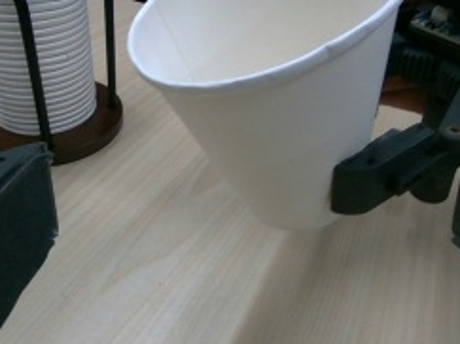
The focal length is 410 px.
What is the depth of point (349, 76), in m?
0.106
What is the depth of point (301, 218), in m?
0.154
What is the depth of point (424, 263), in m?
0.245
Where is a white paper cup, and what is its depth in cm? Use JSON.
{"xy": [262, 31], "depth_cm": 15.5}
